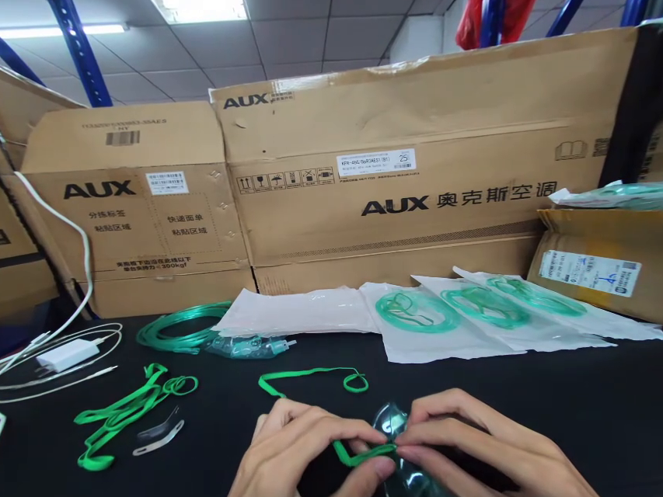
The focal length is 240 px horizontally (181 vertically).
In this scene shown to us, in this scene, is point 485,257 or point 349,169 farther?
point 485,257

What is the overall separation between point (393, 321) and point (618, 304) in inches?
14.51

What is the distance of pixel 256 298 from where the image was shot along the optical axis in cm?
49.6

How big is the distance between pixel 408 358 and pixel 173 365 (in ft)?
1.076

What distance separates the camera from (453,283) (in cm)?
53.0

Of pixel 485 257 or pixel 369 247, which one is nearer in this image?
pixel 369 247

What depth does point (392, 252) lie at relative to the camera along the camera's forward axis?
50.6cm

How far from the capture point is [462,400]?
0.573ft

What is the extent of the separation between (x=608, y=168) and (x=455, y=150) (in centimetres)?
30.9

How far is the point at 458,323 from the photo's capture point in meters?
0.395

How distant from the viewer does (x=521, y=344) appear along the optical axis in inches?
12.41

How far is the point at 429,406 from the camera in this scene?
18.2cm

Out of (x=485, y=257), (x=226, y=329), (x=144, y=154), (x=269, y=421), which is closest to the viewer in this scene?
(x=269, y=421)

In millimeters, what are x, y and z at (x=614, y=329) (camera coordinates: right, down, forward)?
(385, 146, 347)

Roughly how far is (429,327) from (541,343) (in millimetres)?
131

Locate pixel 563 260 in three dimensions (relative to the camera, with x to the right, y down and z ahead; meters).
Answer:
(0.425, 0.030, 0.469)

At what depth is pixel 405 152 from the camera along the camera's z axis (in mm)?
459

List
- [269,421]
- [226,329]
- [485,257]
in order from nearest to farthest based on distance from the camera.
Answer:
[269,421], [226,329], [485,257]

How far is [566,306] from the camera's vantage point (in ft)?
1.384

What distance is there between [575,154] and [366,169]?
0.392 meters

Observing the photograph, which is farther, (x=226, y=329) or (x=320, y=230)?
(x=320, y=230)

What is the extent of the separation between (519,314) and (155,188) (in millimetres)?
696

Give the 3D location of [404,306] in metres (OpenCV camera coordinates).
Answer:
(0.131, 0.138, 0.442)
